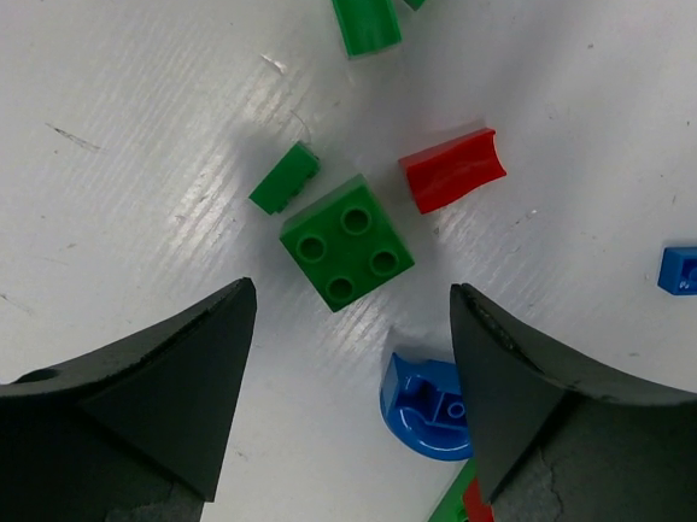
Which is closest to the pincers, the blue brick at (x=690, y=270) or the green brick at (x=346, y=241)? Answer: green brick
